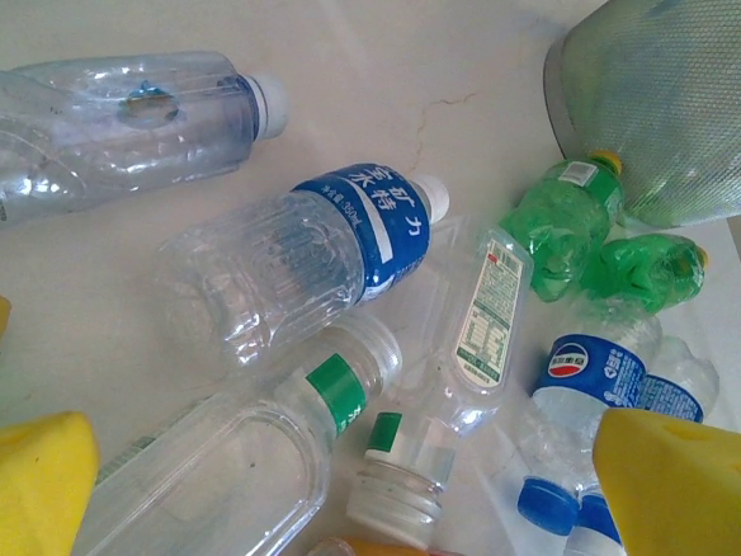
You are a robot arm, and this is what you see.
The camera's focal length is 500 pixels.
(1) If your gaze crosses the photo side to side and lands on the blue-labelled bottle near <256, 277> earlier than the green bottle near <565, 216>, which edge is it heading toward, right or left?
Solution: right
(2) For a grab at the centre of this view, which way would the grab be too far relative to the blue-labelled bottle near <256, 277>, left or right?
Solution: right
